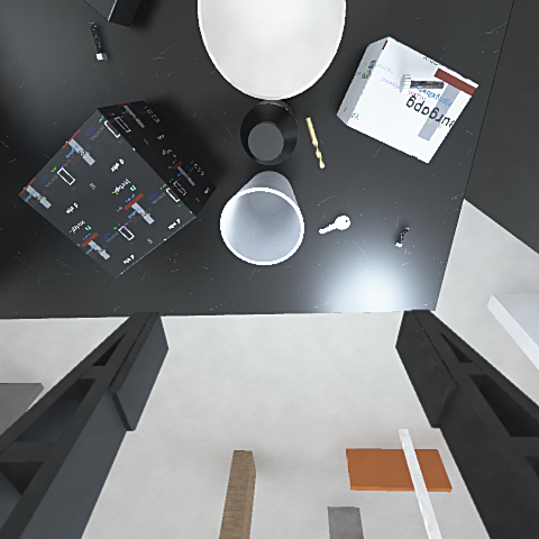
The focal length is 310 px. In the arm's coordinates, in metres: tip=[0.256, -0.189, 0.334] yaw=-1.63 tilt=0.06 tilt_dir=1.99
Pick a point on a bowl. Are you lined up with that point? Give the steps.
Bowl: at (272, 42)
Spot straight below the gripper: (292, 149)
Error right in the image ≈ -0.022 m
Error up in the image ≈ 0.088 m
Image right, in the arm's axes = (cos(yaw), sin(yaw)) = (cos(-1.63), sin(-1.63)) = (-0.059, -0.998)
Image up, in the arm's axes = (-sin(yaw), cos(yaw)) = (0.998, -0.059)
Move = error right * image right + error up * image up = -0.022 * (-0.059, -0.998) + 0.088 * (0.998, -0.059) = (0.089, 0.017) m
Target = tip + move = (0.256, -0.189) + (0.089, 0.017) = (0.345, -0.172) m
Length of the move = sqrt(0.089^2 + 0.017^2) = 0.091 m
Lined up (within 0.02 m)? 0.091 >= 0.02, so no
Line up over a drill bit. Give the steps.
Drill bit: at (314, 139)
Spot straight below the gripper: (292, 149)
Error right in the image ≈ 0.025 m
Error up in the image ≈ -0.004 m
Image right, in the arm's axes = (cos(yaw), sin(yaw)) = (cos(-1.63), sin(-1.63)) = (-0.059, -0.998)
Image up, in the arm's axes = (-sin(yaw), cos(yaw)) = (0.998, -0.059)
Move = error right * image right + error up * image up = 0.025 * (-0.059, -0.998) + (-0.004) * (0.998, -0.059) = (-0.005, -0.025) m
Target = tip + move = (0.256, -0.189) + (-0.005, -0.025) = (0.251, -0.214) m
Length of the move = sqrt((-0.005)^2 + (-0.025)^2) = 0.025 m
Lined up to begin with (within 0.02 m)? 0.025 >= 0.02, so no
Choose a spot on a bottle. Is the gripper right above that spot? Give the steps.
Bottle: at (268, 133)
Spot straight below the gripper: (292, 149)
Error right in the image ≈ -0.019 m
Error up in the image ≈ 0.019 m
Image right, in the arm's axes = (cos(yaw), sin(yaw)) = (cos(-1.63), sin(-1.63)) = (-0.059, -0.998)
Image up, in the arm's axes = (-sin(yaw), cos(yaw)) = (0.998, -0.059)
Move = error right * image right + error up * image up = -0.019 * (-0.059, -0.998) + 0.019 * (0.998, -0.059) = (0.020, 0.018) m
Target = tip + move = (0.256, -0.189) + (0.020, 0.018) = (0.276, -0.171) m
Length of the move = sqrt(0.020^2 + 0.018^2) = 0.027 m
Lined up (within 0.02 m)? 0.027 >= 0.02, so no
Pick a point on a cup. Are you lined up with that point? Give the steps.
Cup: at (263, 220)
Spot straight below the gripper: (292, 149)
Error right in the image ≈ -0.036 m
Error up in the image ≈ -0.098 m
Image right, in the arm's axes = (cos(yaw), sin(yaw)) = (cos(-1.63), sin(-1.63)) = (-0.059, -0.998)
Image up, in the arm's axes = (-sin(yaw), cos(yaw)) = (0.998, -0.059)
Move = error right * image right + error up * image up = -0.036 * (-0.059, -0.998) + (-0.098) * (0.998, -0.059) = (-0.096, 0.042) m
Target = tip + move = (0.256, -0.189) + (-0.096, 0.042) = (0.160, -0.147) m
Length of the move = sqrt((-0.096)^2 + 0.042^2) = 0.105 m
Lined up (within 0.02 m)? 0.105 >= 0.02, so no
